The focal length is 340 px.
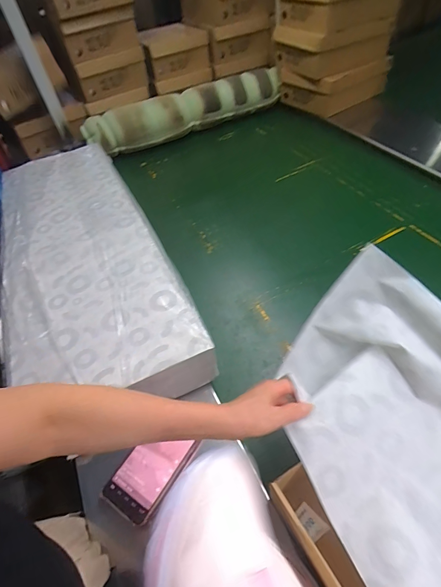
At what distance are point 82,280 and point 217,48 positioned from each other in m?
1.216

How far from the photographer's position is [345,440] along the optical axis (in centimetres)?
41.6

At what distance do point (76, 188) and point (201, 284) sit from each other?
1.457ft

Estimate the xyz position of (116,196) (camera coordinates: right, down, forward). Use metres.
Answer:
(-0.266, -0.248, 0.863)

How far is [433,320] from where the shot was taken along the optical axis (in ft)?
1.393

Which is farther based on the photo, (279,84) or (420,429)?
(279,84)

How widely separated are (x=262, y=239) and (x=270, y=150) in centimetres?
44.4

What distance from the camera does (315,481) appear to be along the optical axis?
1.308 feet

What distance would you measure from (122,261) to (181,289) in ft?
0.509

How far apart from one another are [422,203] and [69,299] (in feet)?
2.882

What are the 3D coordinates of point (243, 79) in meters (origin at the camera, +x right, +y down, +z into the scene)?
(0.091, -0.838, 1.319)

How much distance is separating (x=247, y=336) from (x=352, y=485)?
1.066 ft

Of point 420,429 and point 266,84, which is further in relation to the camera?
point 266,84

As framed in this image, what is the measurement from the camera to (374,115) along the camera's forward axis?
1.361m

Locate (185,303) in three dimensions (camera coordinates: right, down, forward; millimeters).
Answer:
(-62, 17, 593)

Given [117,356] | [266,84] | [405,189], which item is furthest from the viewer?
[266,84]

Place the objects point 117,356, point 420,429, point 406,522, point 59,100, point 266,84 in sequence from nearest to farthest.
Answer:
point 406,522, point 420,429, point 117,356, point 59,100, point 266,84

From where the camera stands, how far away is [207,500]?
0.887 feet

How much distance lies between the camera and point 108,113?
117.6cm

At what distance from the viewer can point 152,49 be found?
126.4cm

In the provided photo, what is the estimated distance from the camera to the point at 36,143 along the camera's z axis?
125.7 cm

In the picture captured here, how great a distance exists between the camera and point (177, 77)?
4.528 feet

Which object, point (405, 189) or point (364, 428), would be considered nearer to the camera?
point (364, 428)
